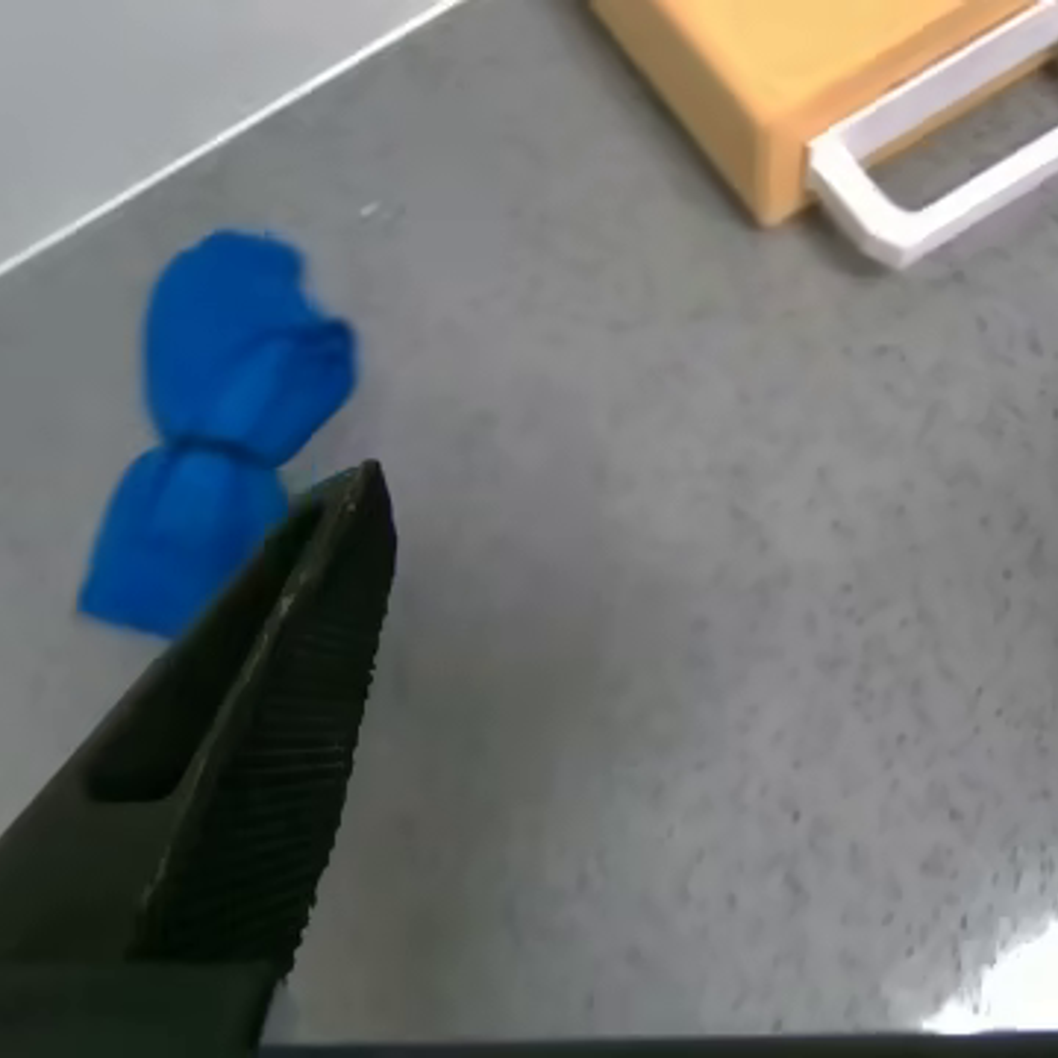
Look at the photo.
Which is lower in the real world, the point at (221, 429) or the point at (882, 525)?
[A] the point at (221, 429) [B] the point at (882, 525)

B

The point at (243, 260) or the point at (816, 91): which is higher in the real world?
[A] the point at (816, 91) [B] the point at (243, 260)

A

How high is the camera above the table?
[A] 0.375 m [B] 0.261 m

A

